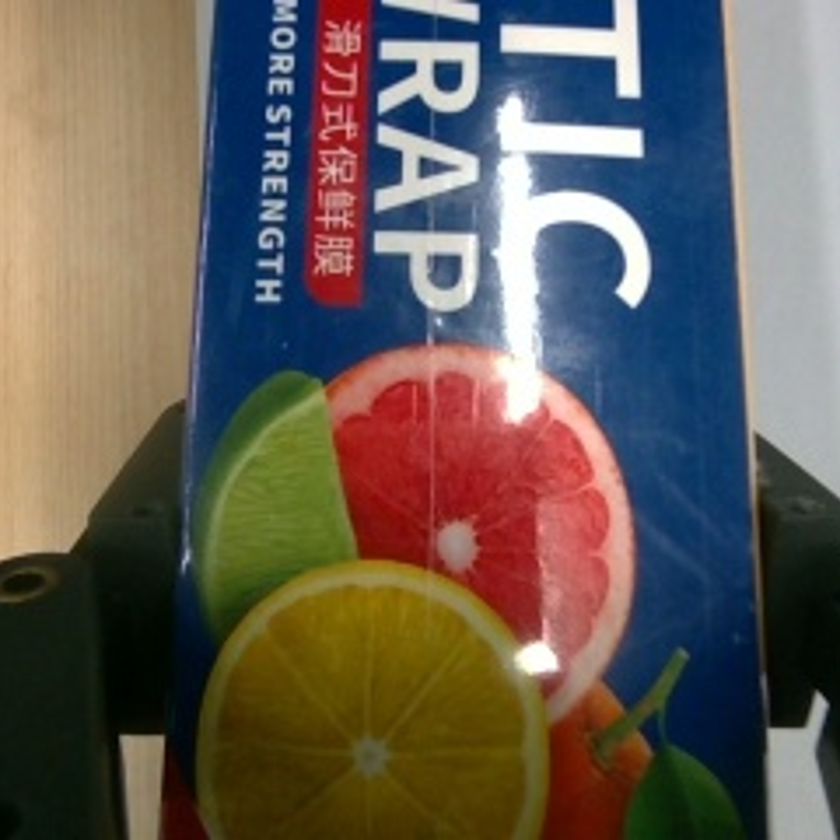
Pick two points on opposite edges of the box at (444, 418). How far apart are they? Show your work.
True size ≈ 5.0 cm
Edge pixels: (190, 418), (747, 418)
Apparent size = 747 - 190 = 557 px
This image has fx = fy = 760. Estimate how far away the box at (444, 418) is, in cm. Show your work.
Depth = focal length * true size / apparent size = 760 * 5.0 / 557 = 6.8 cm
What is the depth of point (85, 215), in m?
0.193
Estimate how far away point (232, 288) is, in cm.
7.0
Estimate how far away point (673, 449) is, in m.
0.069
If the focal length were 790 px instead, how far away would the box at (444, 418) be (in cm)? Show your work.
Depth = focal length * true size / apparent size = 790 * 5.0 / 557 = 7.1 cm
